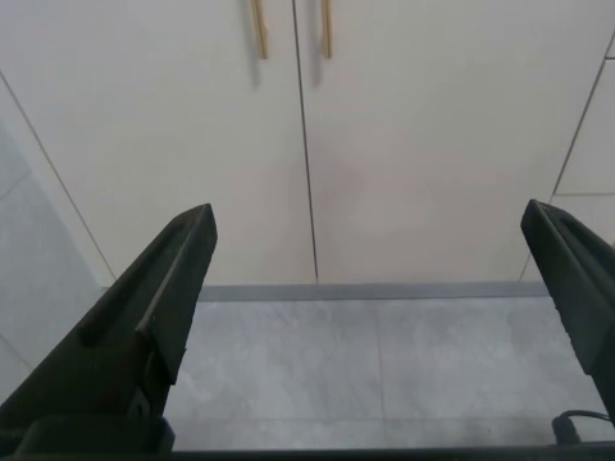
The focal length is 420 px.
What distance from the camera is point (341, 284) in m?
0.883

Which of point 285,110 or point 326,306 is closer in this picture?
point 285,110

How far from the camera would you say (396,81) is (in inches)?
22.57

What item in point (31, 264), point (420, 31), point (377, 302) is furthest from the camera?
point (377, 302)

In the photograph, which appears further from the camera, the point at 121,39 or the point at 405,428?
the point at 405,428

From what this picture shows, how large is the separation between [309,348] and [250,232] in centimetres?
29.7

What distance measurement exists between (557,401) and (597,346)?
0.862 meters

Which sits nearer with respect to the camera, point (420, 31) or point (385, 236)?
point (420, 31)

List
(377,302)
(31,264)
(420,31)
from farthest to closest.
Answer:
1. (377,302)
2. (31,264)
3. (420,31)

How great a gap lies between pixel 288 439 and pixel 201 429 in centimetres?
16.9

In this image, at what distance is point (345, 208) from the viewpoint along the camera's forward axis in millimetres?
736

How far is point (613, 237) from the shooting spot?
76.4cm

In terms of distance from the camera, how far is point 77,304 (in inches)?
31.95

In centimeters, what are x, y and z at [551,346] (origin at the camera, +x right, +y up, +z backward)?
(52.6, -24.9, -83.8)

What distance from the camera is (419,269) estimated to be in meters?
0.844

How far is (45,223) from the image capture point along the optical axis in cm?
72.3

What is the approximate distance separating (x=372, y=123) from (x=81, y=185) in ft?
1.599

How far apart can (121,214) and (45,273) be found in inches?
6.04

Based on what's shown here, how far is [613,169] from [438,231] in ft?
1.021

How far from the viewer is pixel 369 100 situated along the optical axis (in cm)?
59.5

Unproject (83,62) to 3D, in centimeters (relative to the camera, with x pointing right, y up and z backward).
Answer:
(-29.6, 22.5, -57.3)

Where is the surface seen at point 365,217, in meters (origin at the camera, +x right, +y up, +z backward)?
(0.109, 0.026, -0.749)

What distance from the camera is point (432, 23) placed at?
0.519 m
